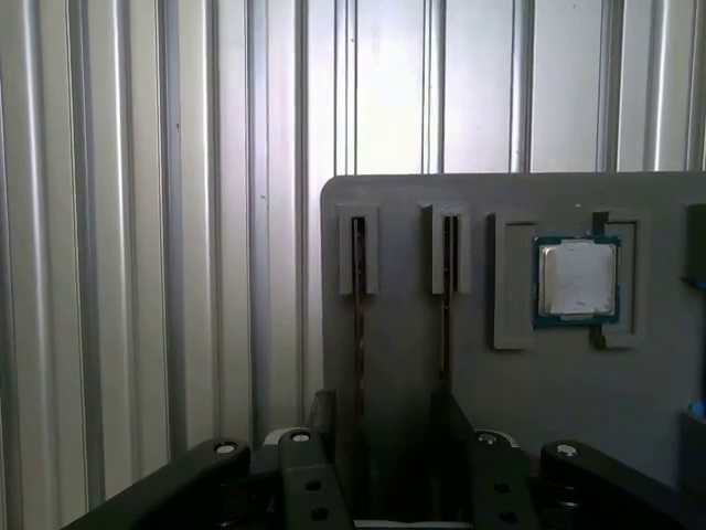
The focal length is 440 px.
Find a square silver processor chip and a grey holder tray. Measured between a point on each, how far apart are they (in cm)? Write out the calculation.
Square silver processor chip: at (577, 267), depth ~ 17.8 cm
Grey holder tray: at (611, 387), depth ~ 19.3 cm
Offset across the image ~ 5.8 cm
Depth offset = 19.3 - 17.8 = 1.5 cm
Total distance = sqrt(offset across the image**2 + depth offset**2) = sqrt(5.8**2 + 1.5**2) = 6.0 cm
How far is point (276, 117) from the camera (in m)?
0.194
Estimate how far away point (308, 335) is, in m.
0.200
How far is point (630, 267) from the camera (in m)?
0.181
